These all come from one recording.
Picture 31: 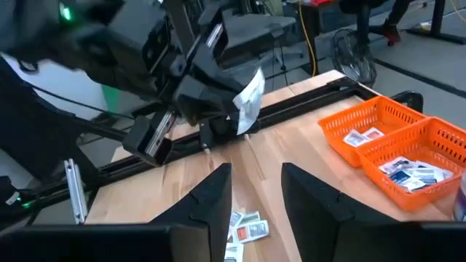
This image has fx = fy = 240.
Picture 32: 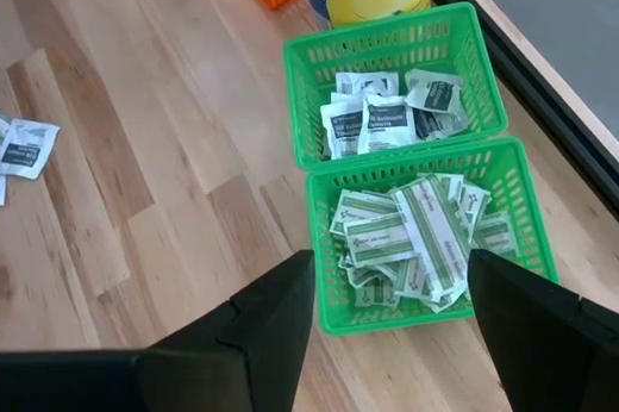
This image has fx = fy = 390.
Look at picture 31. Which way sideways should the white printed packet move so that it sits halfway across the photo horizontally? left
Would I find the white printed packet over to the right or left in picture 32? left
